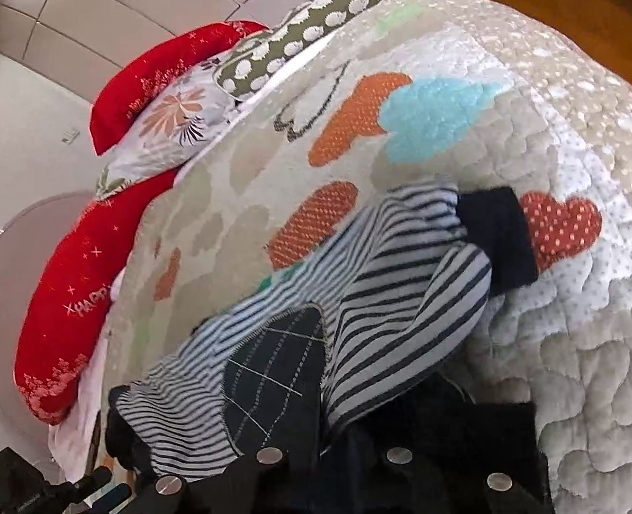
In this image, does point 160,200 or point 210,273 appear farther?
point 160,200

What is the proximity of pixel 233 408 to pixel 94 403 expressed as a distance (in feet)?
2.113

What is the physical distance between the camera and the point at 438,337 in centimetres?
9.9

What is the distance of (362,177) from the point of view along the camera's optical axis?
0.745 feet

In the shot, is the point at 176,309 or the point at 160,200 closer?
the point at 176,309

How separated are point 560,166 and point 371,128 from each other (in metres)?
0.150

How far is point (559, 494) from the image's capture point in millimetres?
68

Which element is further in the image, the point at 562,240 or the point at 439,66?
the point at 439,66

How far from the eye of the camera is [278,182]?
0.318 m

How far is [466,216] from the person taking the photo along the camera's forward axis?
0.132m

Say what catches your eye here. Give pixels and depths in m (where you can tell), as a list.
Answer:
- pants [385, 302]: 0.125 m
- bed [623, 313]

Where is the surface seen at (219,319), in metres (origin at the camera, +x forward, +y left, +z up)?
(0.237, 0.074, -0.047)

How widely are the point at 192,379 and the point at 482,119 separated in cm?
28.2

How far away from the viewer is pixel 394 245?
0.134m

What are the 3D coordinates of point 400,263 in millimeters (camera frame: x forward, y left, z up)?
(129, -34, -2)

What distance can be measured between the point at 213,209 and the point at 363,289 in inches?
13.31

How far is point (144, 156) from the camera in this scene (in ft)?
2.245

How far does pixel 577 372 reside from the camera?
0.281ft
